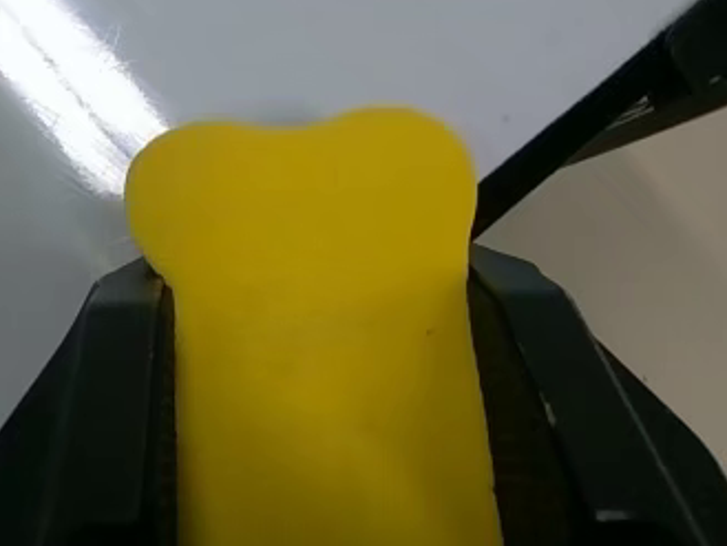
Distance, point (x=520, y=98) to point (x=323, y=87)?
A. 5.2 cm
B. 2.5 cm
B
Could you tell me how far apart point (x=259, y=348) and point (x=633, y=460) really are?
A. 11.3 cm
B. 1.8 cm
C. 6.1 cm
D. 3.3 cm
D
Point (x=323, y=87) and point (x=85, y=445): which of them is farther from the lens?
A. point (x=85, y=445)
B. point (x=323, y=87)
B
